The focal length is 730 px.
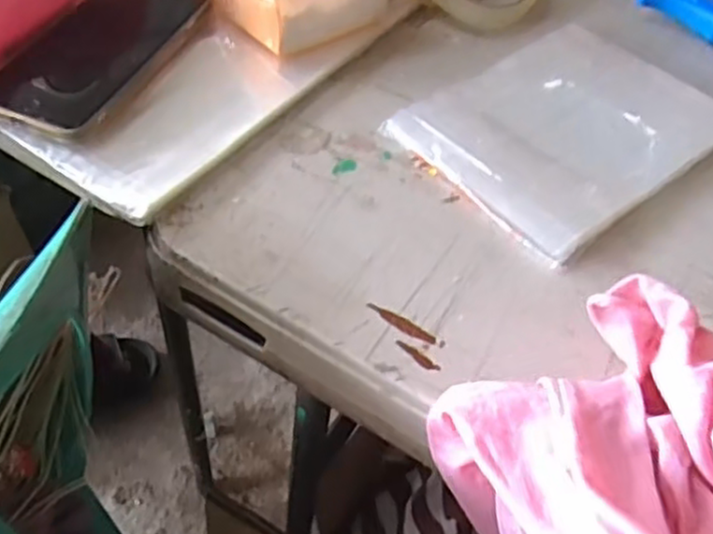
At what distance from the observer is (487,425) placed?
29.5cm

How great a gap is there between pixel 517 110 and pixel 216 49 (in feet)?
0.635

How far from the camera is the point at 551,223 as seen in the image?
0.393 m

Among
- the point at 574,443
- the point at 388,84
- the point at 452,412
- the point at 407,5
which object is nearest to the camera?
the point at 574,443

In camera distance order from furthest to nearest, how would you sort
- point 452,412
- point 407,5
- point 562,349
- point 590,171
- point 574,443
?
point 407,5, point 590,171, point 562,349, point 452,412, point 574,443

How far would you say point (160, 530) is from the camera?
99.7cm

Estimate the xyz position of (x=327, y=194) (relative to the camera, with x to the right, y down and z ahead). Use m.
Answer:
(-0.016, -0.040, 0.402)

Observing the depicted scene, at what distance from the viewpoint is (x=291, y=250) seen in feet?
1.227

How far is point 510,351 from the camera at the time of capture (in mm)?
347

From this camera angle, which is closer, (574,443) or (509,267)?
(574,443)

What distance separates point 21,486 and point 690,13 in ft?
2.034

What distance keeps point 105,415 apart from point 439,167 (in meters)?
0.854

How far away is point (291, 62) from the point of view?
47.1 cm

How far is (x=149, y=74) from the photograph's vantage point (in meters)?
0.447

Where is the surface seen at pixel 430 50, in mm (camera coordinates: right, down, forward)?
(50, -146, 499)

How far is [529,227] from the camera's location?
1.282ft

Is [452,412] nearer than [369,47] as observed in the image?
Yes

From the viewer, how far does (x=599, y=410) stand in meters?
0.288

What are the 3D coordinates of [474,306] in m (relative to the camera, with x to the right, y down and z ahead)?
(0.057, 0.019, 0.361)

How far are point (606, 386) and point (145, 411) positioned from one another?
3.087ft

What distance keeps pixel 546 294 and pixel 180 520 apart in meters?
0.801

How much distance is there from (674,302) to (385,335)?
0.122 meters

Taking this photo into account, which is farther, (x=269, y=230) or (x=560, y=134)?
(x=560, y=134)
